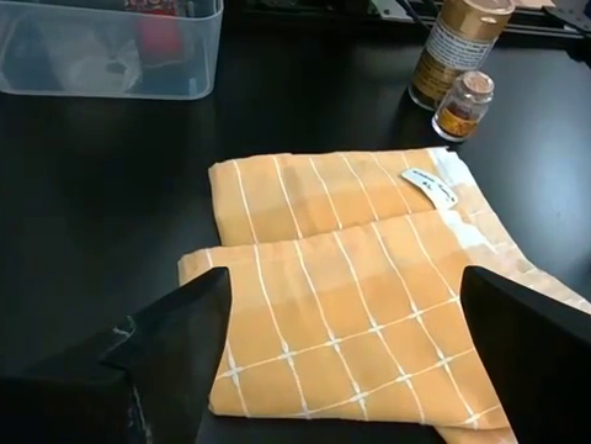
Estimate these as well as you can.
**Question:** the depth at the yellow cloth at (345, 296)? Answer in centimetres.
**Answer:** 25.9 cm

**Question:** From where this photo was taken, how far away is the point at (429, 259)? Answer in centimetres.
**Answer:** 28.5 cm

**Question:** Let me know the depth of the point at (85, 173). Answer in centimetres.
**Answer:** 30.3 cm

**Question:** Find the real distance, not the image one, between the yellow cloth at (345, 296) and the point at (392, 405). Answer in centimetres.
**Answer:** 6.9 cm

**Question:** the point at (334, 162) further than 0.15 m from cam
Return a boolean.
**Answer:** true

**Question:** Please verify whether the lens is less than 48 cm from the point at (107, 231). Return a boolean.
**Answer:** true

